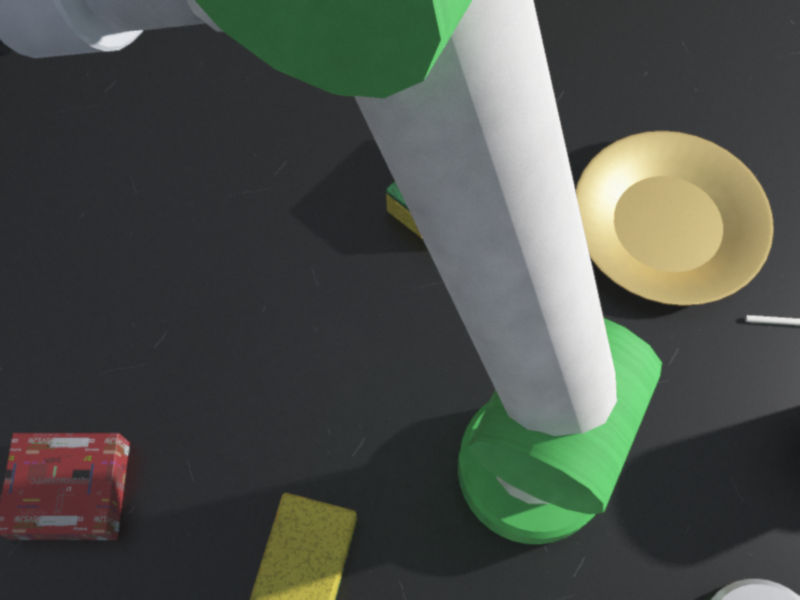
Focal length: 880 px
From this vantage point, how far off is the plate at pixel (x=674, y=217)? 750mm
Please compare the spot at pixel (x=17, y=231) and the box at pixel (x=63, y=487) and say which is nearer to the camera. the box at pixel (x=63, y=487)
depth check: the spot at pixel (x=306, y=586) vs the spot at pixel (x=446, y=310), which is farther the spot at pixel (x=446, y=310)
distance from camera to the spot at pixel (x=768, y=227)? 729mm
